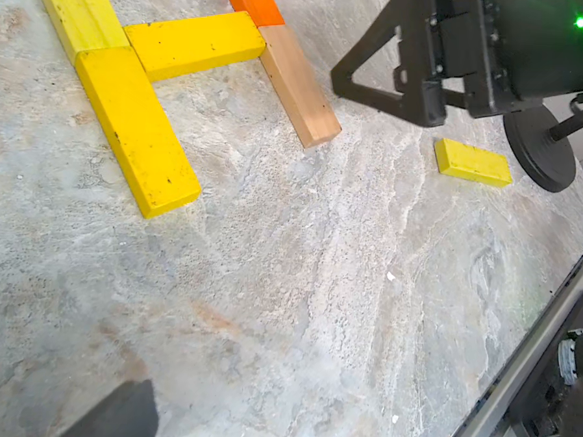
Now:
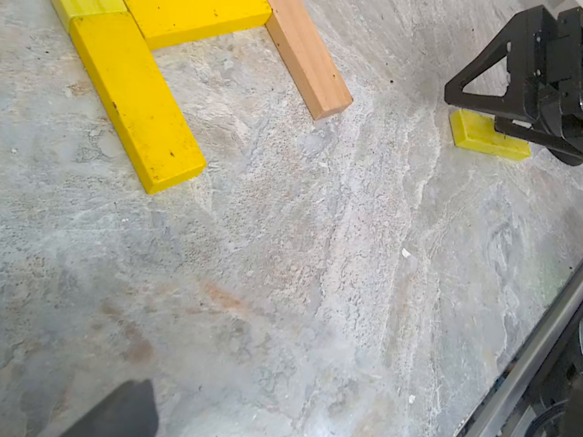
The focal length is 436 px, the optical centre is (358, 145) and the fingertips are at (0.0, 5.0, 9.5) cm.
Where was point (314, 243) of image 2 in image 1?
[302, 266]
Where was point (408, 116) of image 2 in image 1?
[394, 144]
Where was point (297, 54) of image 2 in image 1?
[289, 86]
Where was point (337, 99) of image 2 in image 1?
[326, 128]
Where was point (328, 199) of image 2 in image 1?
[316, 223]
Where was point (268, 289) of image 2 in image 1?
[258, 311]
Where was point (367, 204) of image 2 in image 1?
[354, 229]
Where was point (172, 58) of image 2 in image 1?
[170, 89]
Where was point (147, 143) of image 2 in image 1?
[146, 170]
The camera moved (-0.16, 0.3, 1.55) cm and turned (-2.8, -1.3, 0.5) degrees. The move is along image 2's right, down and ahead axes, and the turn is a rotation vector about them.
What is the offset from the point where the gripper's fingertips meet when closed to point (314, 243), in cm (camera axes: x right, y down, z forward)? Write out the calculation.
Same point in image 1: (302, 266)
Lens distortion: small
Corrected for the turn = (302, 266) rotated by (2.8, 1.3, -0.5) degrees = (314, 243)
Disparity in x = 314 − 314 = 0 px, too small to triangulate
Depth ≈ 25.8 cm
Right of the camera ≈ -2.6 cm
Down from the camera ≈ 5.4 cm
From the fingertips = (right, down, depth) − fingertips = (-2.6, 5.4, 25.8) − (0.0, 5.0, 9.5) = (-2.6, 0.4, 16.3) cm
Between the fingers? no
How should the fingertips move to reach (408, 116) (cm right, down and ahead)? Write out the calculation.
Same point in image 1: (394, 144)
Lens distortion: small
Corrected for the turn = (394, 144) rotated by (2.8, 1.3, -0.5) degrees = (404, 122)
Disparity in y = 122 − 116 = 6 px, too small to triangulate
Depth ≈ 35.0 cm
Right of the camera = (x − centre x) × depth ÷ focal length = (408 − 358) × 35.0 ÷ 436 = 4.0 cm
Down from the camera = (y − centre y) × depth ÷ focal length = (116 − 145) × 35.0 ÷ 436 = -2.3 cm
From the fingertips = (right, down, depth) − fingertips = (4.0, -2.3, 35.0) − (0.0, 5.0, 9.5) = (4.0, -7.3, 25.5) cm
Between the fingers? no
